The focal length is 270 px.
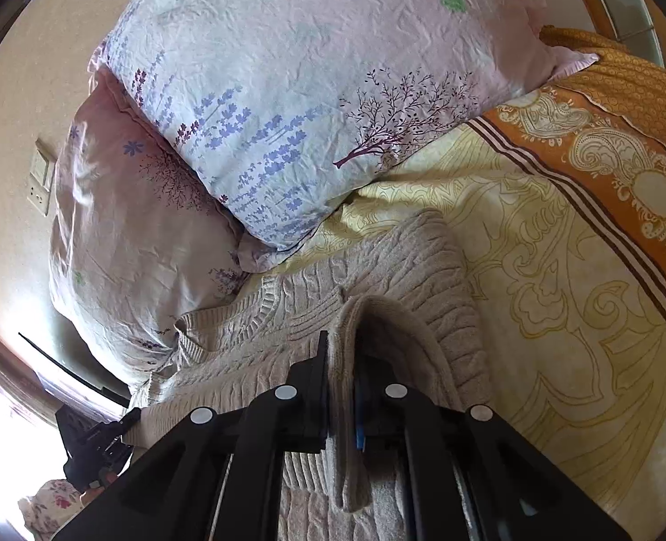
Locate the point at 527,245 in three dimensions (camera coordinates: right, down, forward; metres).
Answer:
(0.104, -0.014, 0.120)

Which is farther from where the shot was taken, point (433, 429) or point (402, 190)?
point (402, 190)

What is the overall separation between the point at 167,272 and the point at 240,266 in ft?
0.315

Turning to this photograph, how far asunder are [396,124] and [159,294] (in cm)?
33.1

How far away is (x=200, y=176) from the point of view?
258 mm

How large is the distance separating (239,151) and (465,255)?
0.204 meters

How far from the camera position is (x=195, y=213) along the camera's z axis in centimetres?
28.7

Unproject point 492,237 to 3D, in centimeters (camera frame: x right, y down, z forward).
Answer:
(9.3, -2.0, 14.2)

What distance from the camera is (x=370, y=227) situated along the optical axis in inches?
8.91

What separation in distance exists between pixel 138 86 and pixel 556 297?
1.268 ft

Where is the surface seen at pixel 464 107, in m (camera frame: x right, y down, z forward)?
(0.107, -0.135, 0.179)

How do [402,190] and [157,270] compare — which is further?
[157,270]

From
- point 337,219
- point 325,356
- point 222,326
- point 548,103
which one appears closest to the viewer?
point 325,356

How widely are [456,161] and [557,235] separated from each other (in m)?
0.111

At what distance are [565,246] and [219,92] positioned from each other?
0.263 metres

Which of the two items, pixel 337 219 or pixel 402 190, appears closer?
pixel 402 190

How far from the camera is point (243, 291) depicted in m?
0.333

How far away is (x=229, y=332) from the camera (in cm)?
29.8

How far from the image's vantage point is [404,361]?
0.356 ft

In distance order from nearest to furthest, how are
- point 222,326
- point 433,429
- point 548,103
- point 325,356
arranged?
point 433,429 < point 325,356 < point 548,103 < point 222,326

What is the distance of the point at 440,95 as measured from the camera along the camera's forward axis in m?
0.170

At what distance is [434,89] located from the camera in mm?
166

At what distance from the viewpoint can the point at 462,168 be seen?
0.615 ft
